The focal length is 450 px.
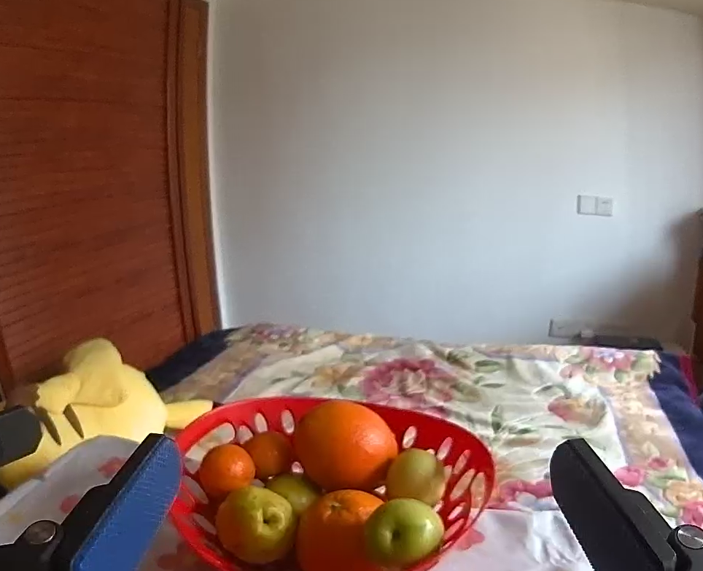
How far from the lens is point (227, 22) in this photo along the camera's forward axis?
2100 mm

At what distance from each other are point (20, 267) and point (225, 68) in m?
1.80

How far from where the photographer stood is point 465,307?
2135 mm

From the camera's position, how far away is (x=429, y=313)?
7.207 ft

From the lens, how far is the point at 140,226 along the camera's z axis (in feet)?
3.80

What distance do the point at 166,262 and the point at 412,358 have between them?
0.80 metres

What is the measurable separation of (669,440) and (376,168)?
1691mm

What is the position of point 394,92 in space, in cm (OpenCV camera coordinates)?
(19.7, -90.5, 196.8)

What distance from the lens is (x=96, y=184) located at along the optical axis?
3.225 feet

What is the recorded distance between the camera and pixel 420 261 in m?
2.15

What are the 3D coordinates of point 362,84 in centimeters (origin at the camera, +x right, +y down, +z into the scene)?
(4.5, -96.0, 200.1)

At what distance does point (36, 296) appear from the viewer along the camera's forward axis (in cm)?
82.3

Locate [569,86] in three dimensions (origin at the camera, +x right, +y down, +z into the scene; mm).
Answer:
(974, -915, 1718)

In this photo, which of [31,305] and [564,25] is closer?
[31,305]

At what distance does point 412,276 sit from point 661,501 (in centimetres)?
164.1

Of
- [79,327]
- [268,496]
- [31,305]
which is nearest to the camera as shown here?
[268,496]

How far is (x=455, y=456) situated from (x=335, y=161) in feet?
6.41

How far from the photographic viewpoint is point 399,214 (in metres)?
2.12

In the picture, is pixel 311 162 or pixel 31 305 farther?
pixel 311 162

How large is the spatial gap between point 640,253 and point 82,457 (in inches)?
86.30

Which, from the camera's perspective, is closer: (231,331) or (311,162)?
(231,331)

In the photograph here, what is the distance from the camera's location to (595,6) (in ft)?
5.13

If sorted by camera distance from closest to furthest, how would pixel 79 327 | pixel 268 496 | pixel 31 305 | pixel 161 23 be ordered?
pixel 268 496
pixel 31 305
pixel 79 327
pixel 161 23
